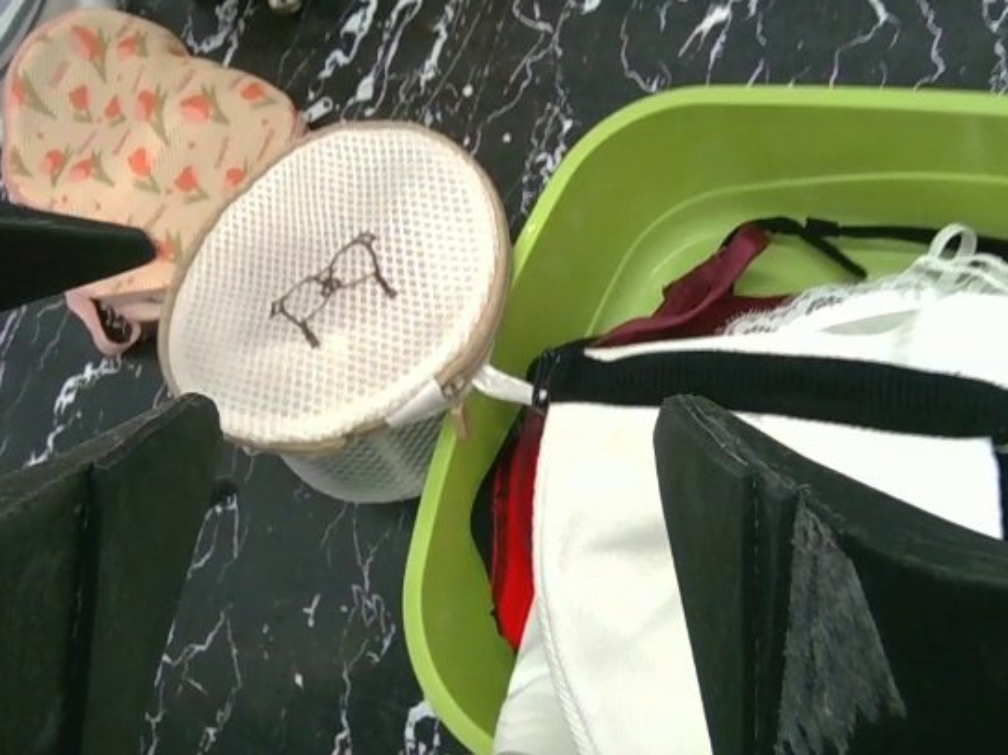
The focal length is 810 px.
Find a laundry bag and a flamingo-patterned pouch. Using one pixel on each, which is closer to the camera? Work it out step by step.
Laundry bag: pixel (343, 274), depth ~ 34.2 cm
Flamingo-patterned pouch: pixel (140, 129), depth ~ 56.9 cm
Comparison: 34.2 < 56.9
Answer: laundry bag
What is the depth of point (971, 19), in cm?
37.5
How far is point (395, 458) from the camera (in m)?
0.355
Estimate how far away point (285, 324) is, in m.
0.336
